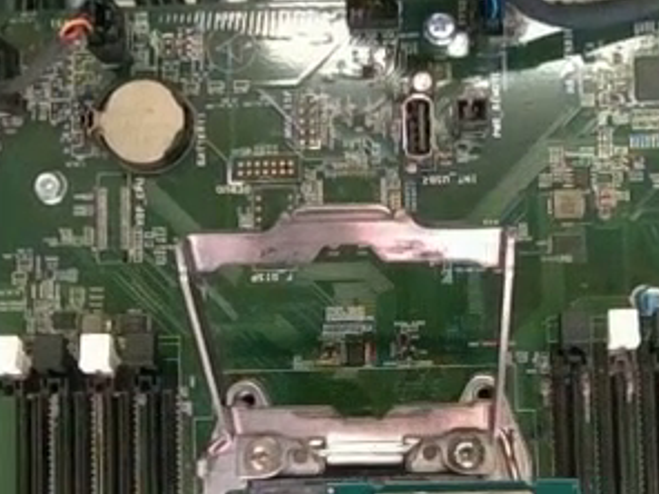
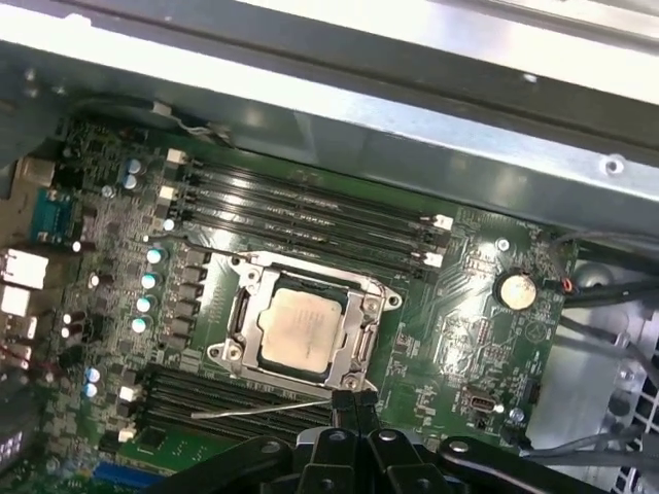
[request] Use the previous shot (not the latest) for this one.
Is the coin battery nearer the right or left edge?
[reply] left
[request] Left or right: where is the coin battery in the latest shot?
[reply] right
